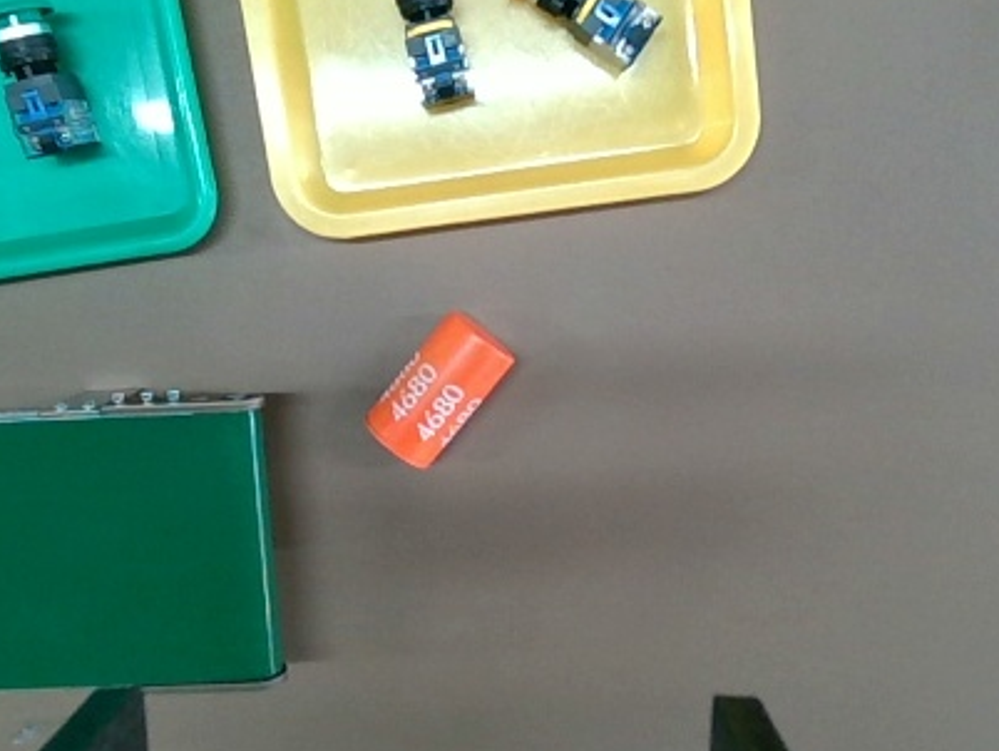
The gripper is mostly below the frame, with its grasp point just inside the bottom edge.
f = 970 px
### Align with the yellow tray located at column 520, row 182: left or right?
right

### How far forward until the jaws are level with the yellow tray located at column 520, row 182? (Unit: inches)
15.2

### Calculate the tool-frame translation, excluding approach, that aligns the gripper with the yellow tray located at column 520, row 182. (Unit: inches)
right 1.0, then up 4.7

